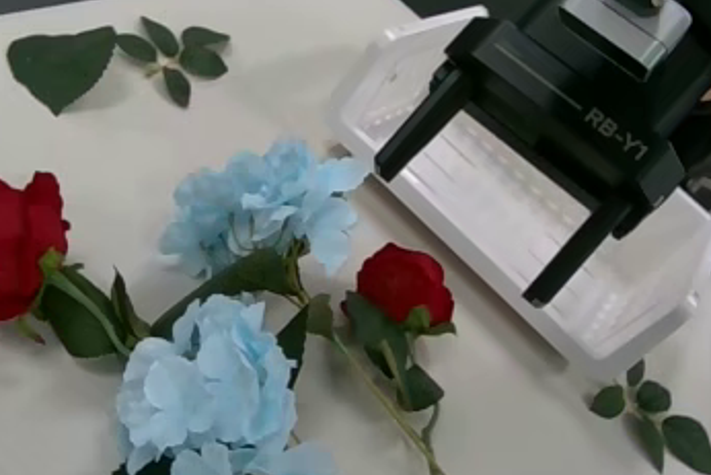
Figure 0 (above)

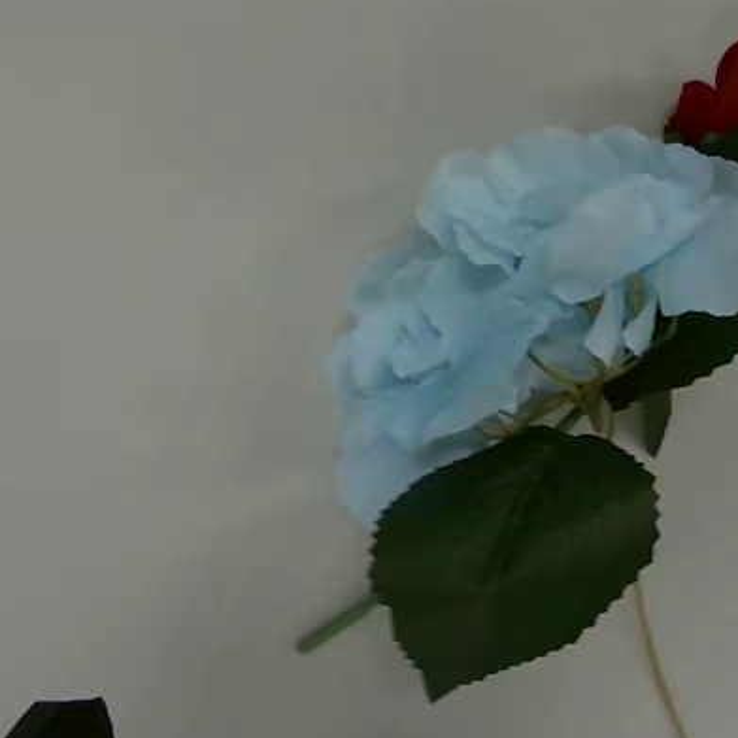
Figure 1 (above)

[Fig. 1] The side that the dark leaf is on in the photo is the right.
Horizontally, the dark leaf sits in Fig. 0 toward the left.
